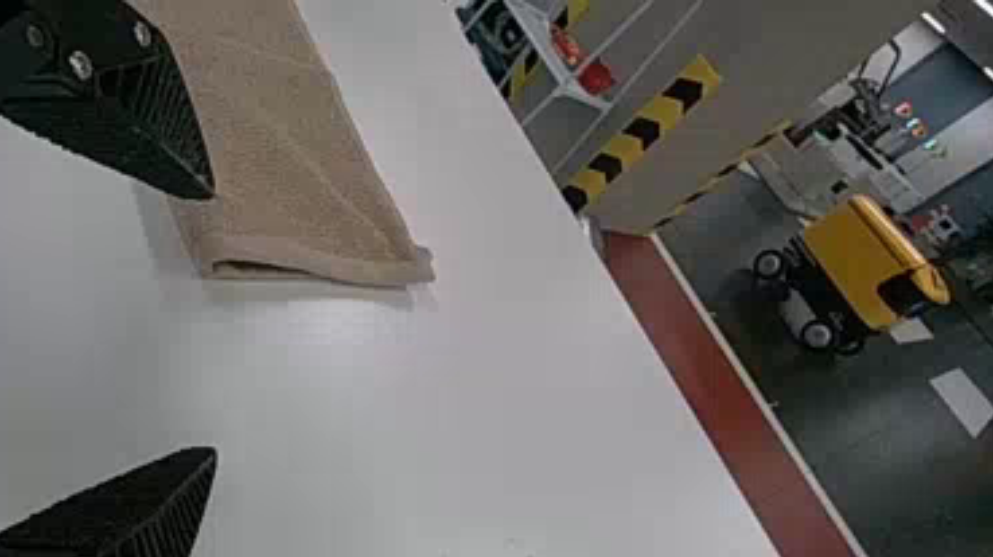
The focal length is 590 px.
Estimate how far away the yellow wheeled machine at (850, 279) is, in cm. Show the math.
Actual size ~ 73.0 cm
Opposite edges: (817, 222), (880, 329)
Apparent size = sqrt((880 - 817)**2 + (329 - 222)**2) = 124 px
Distance from the camera = focal length * actual size / apparent size = 590 * 73.0 / 124 = 347.3 cm
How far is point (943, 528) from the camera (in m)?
3.216
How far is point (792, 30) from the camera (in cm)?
203.5
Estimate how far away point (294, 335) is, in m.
0.314
